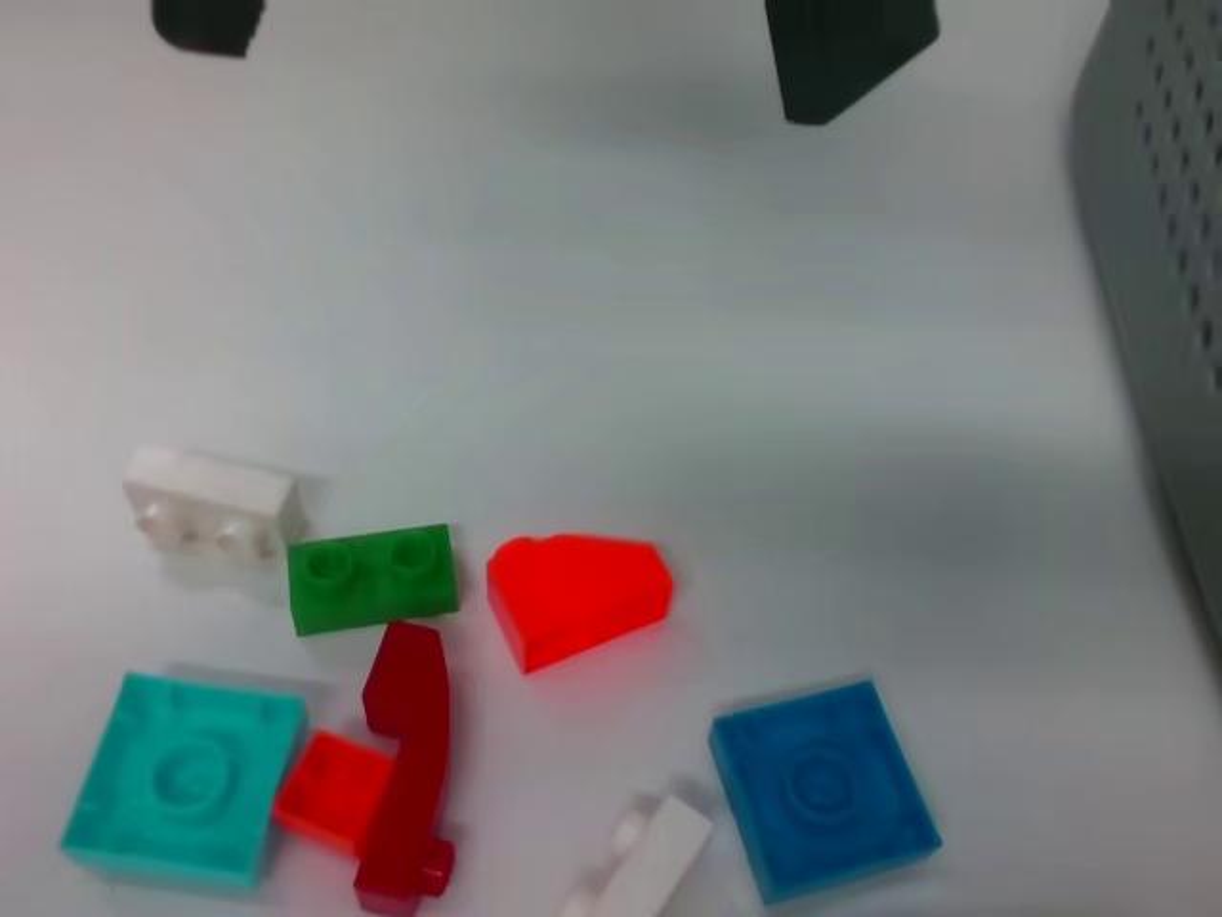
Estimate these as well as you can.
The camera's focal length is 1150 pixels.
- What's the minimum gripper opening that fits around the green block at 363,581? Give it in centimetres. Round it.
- 2 centimetres or so.
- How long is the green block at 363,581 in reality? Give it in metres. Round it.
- Looks like 0.03 metres.
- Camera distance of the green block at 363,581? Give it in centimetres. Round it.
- About 22 centimetres from the camera.
